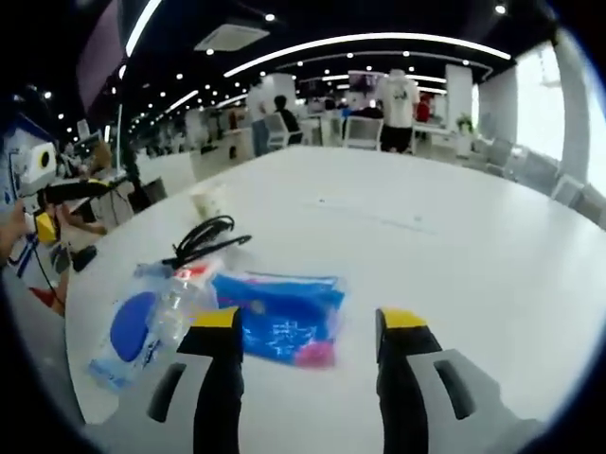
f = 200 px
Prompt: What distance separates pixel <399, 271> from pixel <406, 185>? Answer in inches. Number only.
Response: 12.6

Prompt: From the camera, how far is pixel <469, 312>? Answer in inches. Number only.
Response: 6.0

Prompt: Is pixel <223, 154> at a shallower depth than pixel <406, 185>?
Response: nope

